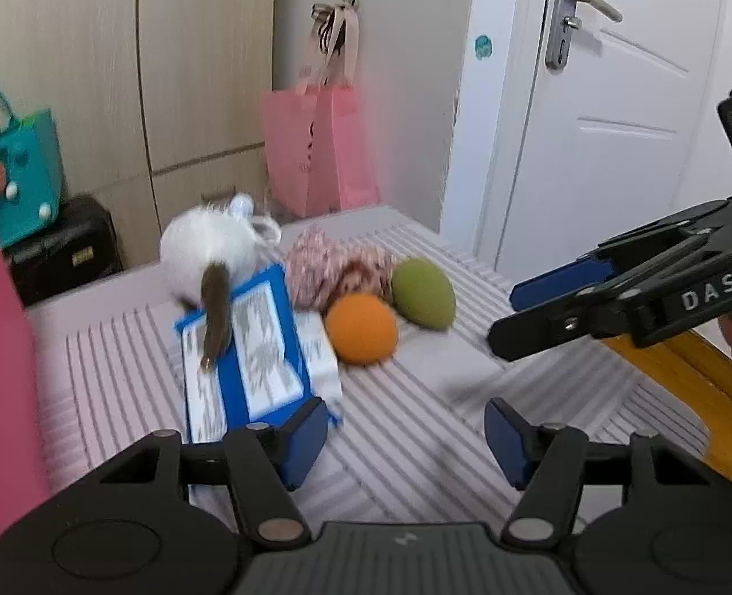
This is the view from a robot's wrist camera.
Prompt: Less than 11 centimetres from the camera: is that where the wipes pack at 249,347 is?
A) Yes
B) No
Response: B

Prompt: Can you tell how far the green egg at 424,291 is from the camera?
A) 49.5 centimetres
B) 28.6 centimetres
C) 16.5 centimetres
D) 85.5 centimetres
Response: B

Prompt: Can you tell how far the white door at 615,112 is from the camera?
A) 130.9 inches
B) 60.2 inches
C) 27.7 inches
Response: C

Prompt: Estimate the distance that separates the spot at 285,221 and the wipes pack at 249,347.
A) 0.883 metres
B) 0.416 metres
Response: A

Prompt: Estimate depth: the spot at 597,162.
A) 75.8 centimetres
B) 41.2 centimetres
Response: A

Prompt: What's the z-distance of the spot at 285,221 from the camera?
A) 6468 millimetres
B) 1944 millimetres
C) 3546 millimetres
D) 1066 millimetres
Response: D

